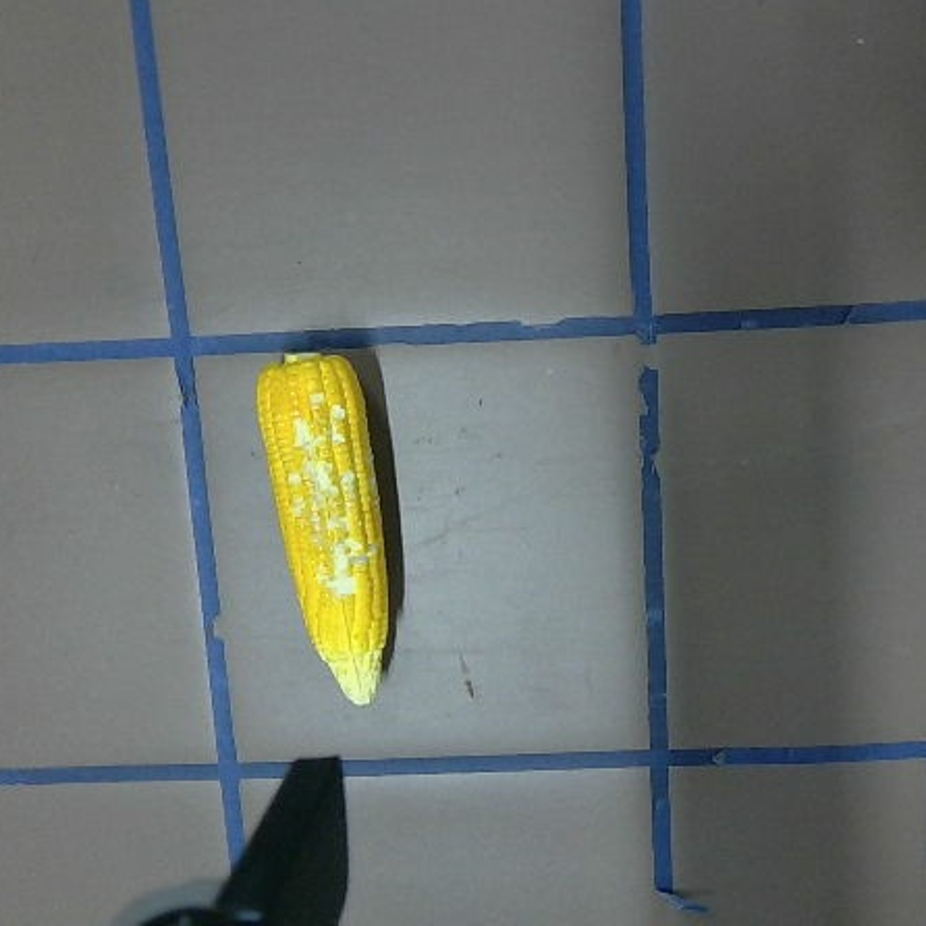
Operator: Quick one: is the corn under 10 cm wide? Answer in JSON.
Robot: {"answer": true}
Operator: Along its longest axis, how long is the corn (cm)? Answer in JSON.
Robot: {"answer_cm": 18.0}
